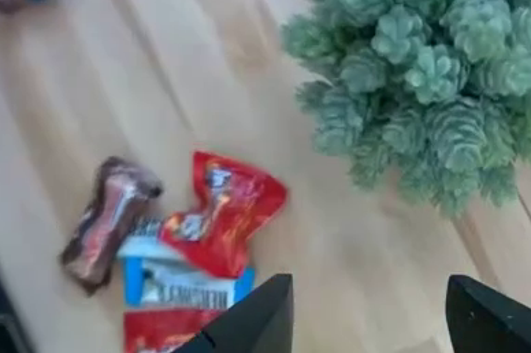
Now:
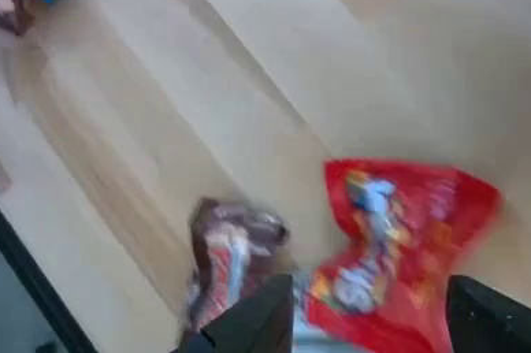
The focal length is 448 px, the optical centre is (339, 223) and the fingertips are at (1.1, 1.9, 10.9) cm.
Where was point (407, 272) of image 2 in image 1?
[225, 223]
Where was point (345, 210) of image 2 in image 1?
[200, 182]
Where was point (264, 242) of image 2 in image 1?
[146, 193]
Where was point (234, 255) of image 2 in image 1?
[123, 196]
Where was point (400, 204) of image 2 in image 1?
[232, 185]
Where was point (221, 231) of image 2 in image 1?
[118, 179]
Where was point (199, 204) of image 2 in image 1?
[107, 159]
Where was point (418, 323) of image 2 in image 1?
[224, 253]
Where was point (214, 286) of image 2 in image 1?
[102, 214]
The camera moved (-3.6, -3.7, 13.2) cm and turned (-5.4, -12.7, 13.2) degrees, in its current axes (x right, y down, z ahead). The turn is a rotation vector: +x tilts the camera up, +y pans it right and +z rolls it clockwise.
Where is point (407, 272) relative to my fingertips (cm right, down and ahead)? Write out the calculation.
In image 1: (225, 223)
Lens distortion: small
Without the rotation = (225, 223) rotated by (5.4, 12.7, -13.2) degrees = (324, 196)
Shift in x = 324 - 407 = -83 px
Pixels from centre = 324 - 339 = -15 px
Depth = (focal length * move right - pixels from centre * move ahead) / shift = (448 * (-3.6) - (-15) * 13.2) / (-83) = (-1612.8 - (-198)) / (-83) = -1414.8 / (-83) = 17.0 cm
Right of the camera = (x - centre x) * depth / focal length = (407 - 339) * 17.0 / 448 = 2.6 cm
Down from the camera = (y - centre y) * depth / focal length = (272 - 223) * 17.0 / 448 = 1.9 cm
Offset = (right, down, depth) - fingertips = (2.6, 1.9, 17.0) - (1.1, 1.9, 10.9) = (1.5, 0.0, 6.1) cm
Would the fingertips close on that exact spot? no
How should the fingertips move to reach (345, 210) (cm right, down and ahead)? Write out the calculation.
In image 1: (200, 182)
Lens distortion: small
Without the rotation = (200, 182) rotated by (5.4, 12.7, -13.2) degrees = (292, 163)
Shift in x = 292 - 345 = -53 px
Pixels from centre = 292 - 339 = -47 px
Depth = (focal length * move right - pixels from centre * move ahead) / shift = (448 * (-3.6) - (-47) * 13.2) / (-53) = (-1612.8 - (-620.4)) / (-53) = -992.4 / (-53) = 18.7 cm
Right of the camera = (x - centre x) * depth / focal length = (345 - 339) * 18.7 / 448 = 0.3 cm
Down from the camera = (y - centre y) * depth / focal length = (210 - 223) * 18.7 / 448 = -0.5 cm
Offset = (right, down, depth) - fingertips = (0.3, -0.5, 18.7) - (1.1, 1.9, 10.9) = (-0.8, -2.4, 7.8) cm
Would the fingertips close on that exact spot? no
